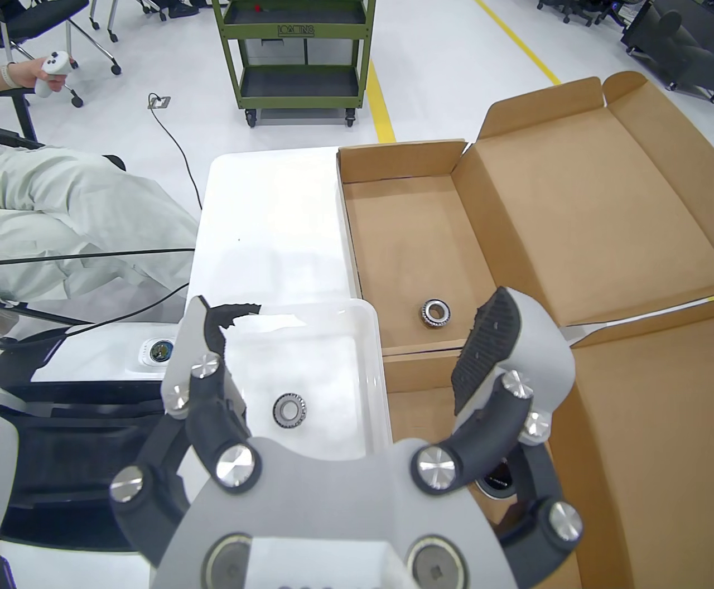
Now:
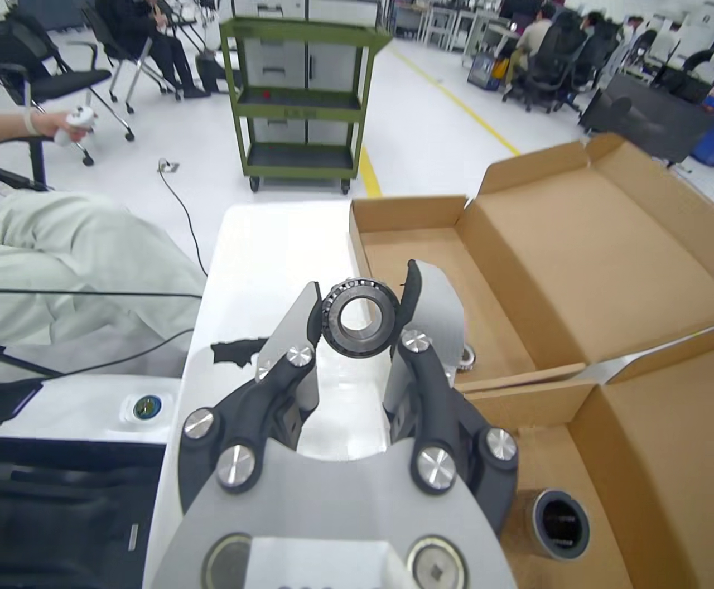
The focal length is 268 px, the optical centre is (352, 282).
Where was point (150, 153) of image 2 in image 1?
[139, 87]
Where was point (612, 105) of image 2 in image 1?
[659, 21]
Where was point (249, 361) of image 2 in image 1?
[232, 324]
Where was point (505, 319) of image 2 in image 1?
[488, 277]
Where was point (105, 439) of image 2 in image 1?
[129, 378]
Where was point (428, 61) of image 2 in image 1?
out of view
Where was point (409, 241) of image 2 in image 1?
[400, 192]
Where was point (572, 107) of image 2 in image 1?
[616, 20]
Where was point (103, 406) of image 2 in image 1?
[123, 350]
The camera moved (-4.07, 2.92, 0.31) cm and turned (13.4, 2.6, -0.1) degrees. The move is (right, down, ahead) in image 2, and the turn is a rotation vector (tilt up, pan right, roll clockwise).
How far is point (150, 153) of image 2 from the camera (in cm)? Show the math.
Match in image 1: (139, 87)
Lens distortion: too large to triangulate
Depth ≈ 161.5 cm
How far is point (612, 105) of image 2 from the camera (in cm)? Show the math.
Match in image 1: (659, 21)
Lens distortion: too large to triangulate
Depth ≈ 234.7 cm
